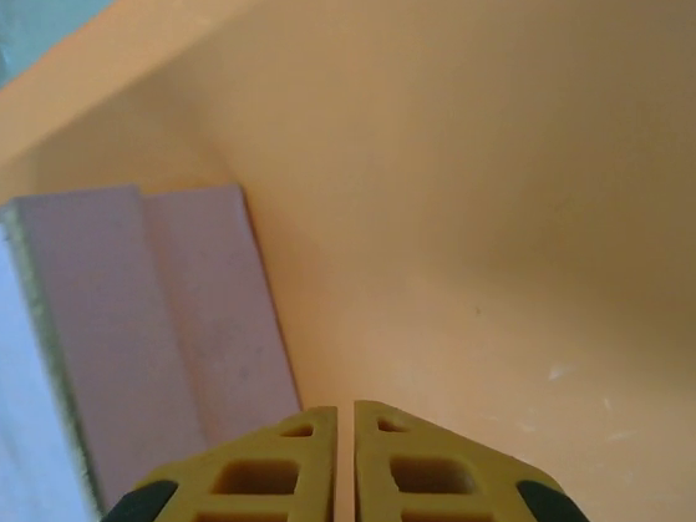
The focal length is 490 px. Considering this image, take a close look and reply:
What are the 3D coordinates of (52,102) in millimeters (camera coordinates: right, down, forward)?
(-126, -68, 206)

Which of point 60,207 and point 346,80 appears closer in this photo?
point 60,207

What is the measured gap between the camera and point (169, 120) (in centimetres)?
16.8

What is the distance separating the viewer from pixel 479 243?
11.8 cm

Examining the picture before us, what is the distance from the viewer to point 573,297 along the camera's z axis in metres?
0.109

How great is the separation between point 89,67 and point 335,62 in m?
0.116

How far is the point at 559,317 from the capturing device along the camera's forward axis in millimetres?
112

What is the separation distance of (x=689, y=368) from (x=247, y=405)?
110 millimetres

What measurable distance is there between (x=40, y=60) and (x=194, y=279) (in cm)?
14.5

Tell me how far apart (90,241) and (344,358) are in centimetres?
7.7

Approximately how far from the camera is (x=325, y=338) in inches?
5.96

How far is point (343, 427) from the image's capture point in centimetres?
15.5

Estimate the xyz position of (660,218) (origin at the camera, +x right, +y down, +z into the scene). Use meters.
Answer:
(0.062, -0.008, 0.097)

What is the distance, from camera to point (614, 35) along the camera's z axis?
3.71 inches

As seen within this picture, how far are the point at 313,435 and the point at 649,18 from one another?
0.097 metres

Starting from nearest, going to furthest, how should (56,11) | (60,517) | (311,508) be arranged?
(311,508)
(60,517)
(56,11)

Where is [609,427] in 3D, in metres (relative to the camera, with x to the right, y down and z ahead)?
(0.059, 0.038, 0.112)

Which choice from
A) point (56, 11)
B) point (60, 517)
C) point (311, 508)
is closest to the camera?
point (311, 508)

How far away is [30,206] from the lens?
0.101 m

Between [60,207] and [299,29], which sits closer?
[60,207]

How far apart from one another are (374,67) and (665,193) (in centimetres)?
7.2

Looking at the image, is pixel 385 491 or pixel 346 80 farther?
pixel 346 80

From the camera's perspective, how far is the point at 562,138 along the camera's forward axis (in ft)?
0.339
